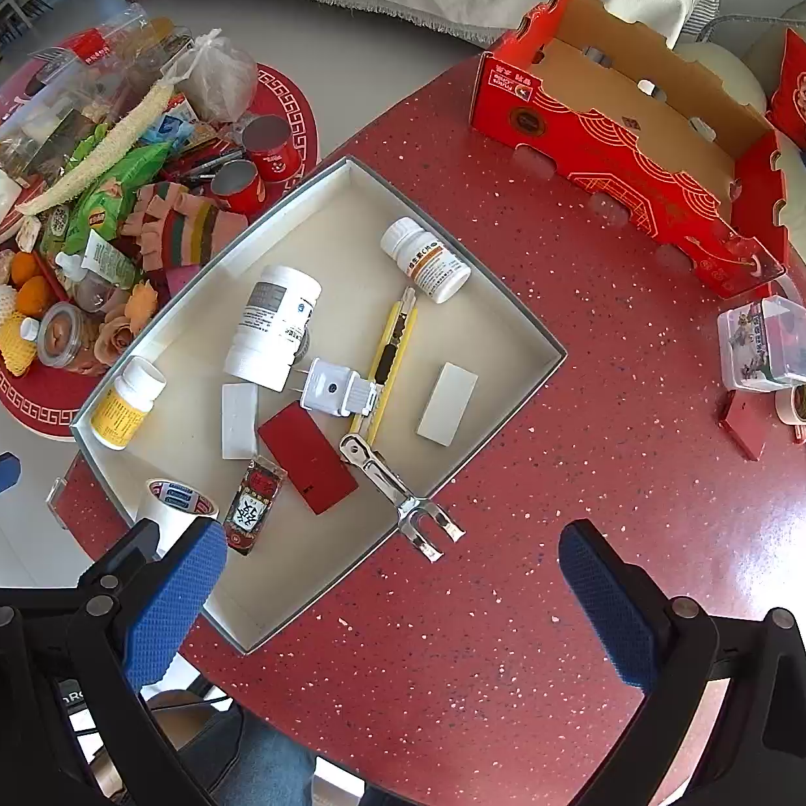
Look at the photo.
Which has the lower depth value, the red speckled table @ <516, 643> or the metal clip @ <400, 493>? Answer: The metal clip is closer to the camera.
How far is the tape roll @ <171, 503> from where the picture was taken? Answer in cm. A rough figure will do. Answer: Roughly 22 cm.
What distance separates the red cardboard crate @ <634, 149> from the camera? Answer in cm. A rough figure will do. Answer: 21 cm.
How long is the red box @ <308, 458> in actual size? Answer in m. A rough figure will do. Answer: I make the red box @ <308, 458> about 0.07 m.
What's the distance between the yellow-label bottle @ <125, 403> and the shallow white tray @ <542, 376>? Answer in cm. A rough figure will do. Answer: Close to 28 cm.
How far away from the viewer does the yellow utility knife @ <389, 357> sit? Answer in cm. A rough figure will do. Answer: About 25 cm.
